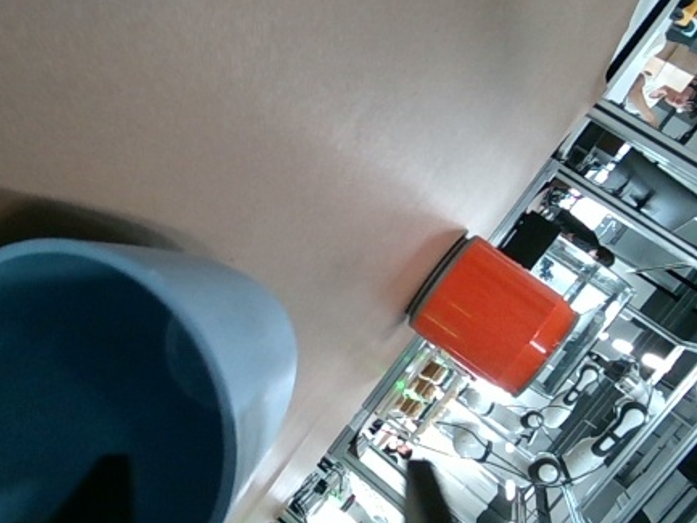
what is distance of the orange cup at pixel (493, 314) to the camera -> Approximately 92cm
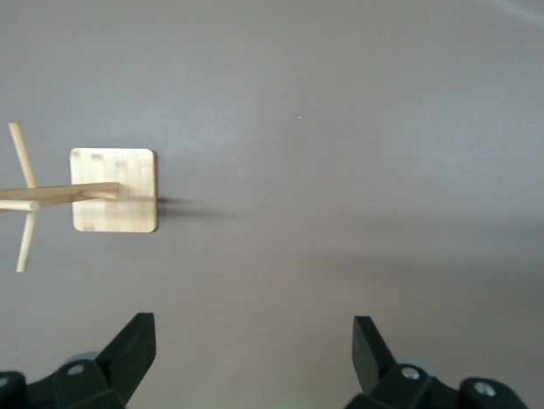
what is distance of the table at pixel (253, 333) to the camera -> Approximately 68cm
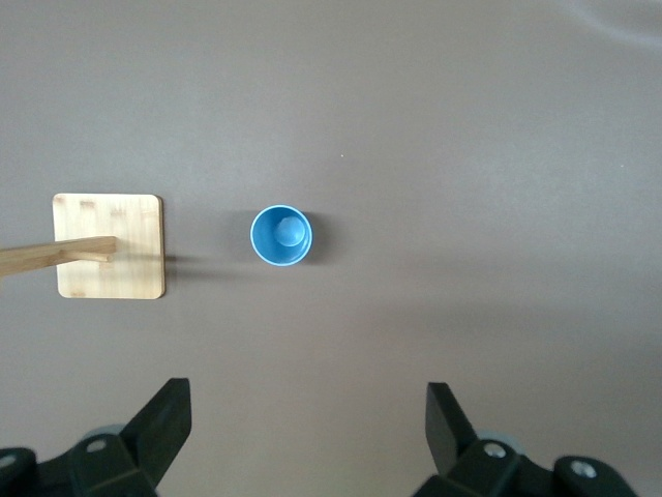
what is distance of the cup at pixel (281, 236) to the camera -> Approximately 62cm
